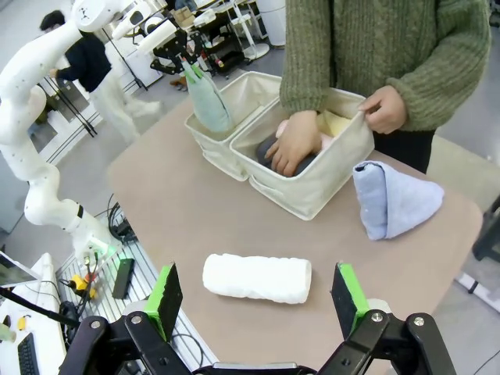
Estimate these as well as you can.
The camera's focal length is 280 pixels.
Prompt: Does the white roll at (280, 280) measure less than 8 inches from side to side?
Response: yes

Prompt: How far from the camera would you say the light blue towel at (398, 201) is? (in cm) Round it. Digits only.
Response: 45

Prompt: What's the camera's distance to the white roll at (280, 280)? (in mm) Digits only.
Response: 475

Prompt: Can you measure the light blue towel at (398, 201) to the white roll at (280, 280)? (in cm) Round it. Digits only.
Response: 25

